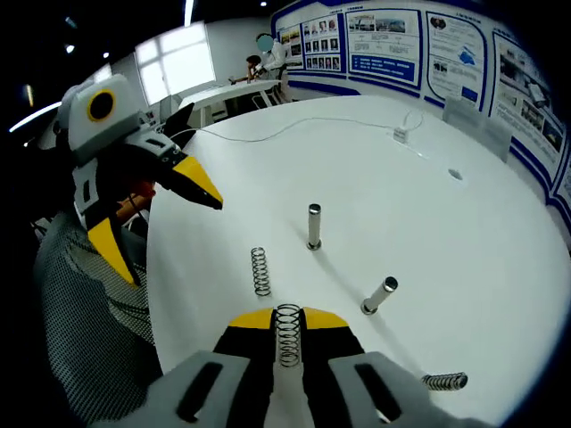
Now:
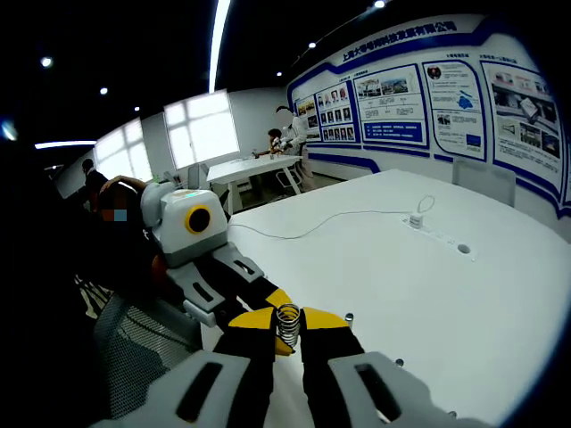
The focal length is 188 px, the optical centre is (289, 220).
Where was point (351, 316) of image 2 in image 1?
[316, 207]
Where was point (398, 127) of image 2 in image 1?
[389, 63]
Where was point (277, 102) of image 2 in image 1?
[259, 32]
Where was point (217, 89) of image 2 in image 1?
[193, 21]
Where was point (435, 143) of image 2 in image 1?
[427, 85]
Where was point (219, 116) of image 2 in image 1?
[195, 47]
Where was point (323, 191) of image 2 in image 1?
[298, 103]
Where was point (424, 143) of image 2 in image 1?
[415, 83]
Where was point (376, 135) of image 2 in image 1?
[364, 67]
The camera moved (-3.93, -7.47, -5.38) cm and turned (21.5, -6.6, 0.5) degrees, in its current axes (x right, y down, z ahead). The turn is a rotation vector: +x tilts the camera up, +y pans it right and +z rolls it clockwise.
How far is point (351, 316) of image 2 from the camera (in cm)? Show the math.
Same point in image 1: (316, 207)
Lens distortion: too large to triangulate
Depth: about 21.3 cm
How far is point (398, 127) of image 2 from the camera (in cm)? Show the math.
Same point in image 1: (389, 63)
Lens distortion: too large to triangulate
Depth: about 194.5 cm
